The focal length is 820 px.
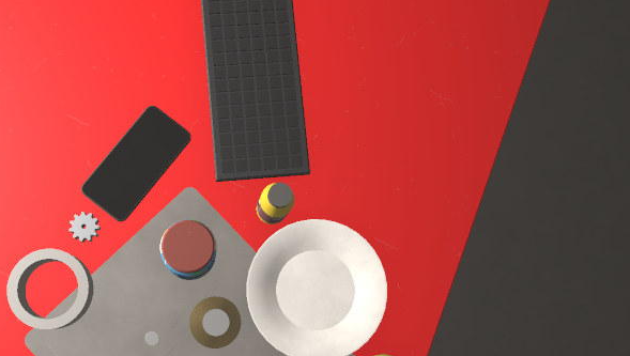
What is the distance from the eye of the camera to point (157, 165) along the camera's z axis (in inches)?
43.85

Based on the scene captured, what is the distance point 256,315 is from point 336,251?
0.141 meters

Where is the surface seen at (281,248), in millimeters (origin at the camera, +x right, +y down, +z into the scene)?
(-45, 95, 1112)

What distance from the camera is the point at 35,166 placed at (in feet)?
3.609

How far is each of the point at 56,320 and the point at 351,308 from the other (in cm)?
38.7

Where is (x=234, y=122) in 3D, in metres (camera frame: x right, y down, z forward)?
(-0.110, -0.077, 1.129)

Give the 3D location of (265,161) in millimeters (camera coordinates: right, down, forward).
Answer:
(-67, -22, 1125)

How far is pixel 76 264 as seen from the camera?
3.404 ft

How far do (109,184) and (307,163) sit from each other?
0.271m

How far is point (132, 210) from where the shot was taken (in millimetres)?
1099

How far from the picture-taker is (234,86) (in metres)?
1.138

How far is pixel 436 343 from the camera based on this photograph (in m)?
1.906

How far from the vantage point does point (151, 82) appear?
114.0cm

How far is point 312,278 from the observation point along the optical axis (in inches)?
44.03

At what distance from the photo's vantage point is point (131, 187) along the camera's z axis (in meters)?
1.104
